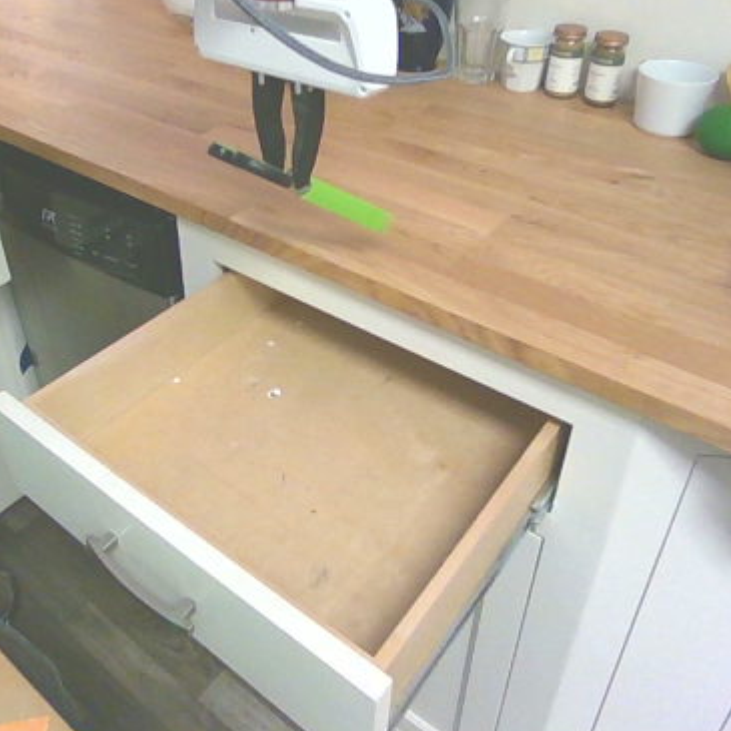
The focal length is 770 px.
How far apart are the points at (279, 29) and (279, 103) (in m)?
0.072
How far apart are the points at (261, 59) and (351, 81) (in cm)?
9.6
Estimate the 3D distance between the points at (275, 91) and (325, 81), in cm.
7.1
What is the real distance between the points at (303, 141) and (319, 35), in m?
0.096
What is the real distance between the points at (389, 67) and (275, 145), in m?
0.139
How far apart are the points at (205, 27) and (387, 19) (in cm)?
18.1
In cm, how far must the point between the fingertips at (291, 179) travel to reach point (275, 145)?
3.5
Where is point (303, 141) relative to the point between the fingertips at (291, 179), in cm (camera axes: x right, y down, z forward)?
1.0, -2.8, -4.2
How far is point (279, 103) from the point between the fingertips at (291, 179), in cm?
7.0
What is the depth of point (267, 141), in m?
0.681
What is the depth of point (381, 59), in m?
0.571
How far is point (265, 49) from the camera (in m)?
0.631
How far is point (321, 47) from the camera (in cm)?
58.9
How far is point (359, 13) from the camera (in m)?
0.548
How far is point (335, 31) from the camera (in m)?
0.577
